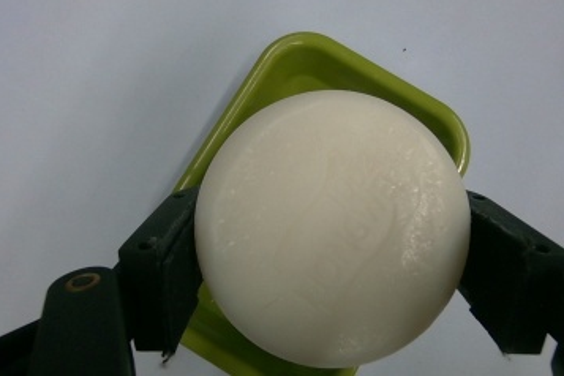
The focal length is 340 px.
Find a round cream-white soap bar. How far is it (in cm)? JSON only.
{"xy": [332, 223], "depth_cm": 7.2}
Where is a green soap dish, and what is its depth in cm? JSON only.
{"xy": [307, 63], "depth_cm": 14.8}
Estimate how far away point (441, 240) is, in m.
0.073
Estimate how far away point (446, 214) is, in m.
0.073
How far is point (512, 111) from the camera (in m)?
0.173
